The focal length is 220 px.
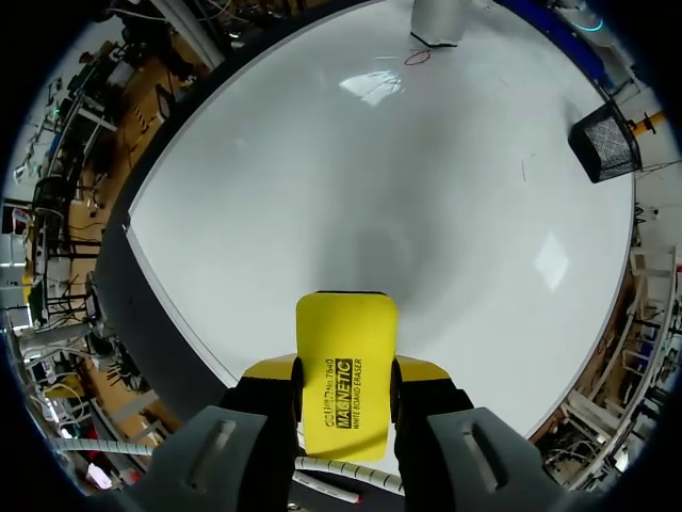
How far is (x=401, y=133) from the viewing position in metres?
0.162

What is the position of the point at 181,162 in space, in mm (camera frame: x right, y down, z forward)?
(-178, -106, 177)

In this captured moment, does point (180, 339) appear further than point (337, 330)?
Yes

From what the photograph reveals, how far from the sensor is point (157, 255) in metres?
0.178

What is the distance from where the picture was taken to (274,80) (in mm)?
170

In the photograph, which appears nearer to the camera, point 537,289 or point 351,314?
point 351,314

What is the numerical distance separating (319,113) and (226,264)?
0.154 m

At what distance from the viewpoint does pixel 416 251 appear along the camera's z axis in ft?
0.530

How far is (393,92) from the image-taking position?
0.532ft

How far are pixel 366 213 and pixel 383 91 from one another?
0.124 meters

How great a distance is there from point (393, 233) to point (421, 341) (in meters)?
0.087

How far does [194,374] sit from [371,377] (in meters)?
0.203

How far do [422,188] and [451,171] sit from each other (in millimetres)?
32

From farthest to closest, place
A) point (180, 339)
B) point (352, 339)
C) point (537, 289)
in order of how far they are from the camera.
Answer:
point (180, 339) > point (537, 289) > point (352, 339)

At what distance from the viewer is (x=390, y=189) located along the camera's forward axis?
0.163m

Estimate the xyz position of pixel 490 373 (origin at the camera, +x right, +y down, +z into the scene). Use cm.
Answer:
(13.3, 10.4, 15.6)

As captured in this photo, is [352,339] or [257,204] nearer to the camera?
[352,339]

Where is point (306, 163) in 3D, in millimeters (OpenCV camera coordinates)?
(-32, -78, 167)

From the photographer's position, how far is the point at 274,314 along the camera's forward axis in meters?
0.168

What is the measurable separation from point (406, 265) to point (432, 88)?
176mm

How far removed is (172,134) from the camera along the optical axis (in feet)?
0.590

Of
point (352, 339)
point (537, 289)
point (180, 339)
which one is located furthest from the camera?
point (180, 339)

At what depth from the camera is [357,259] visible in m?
0.165
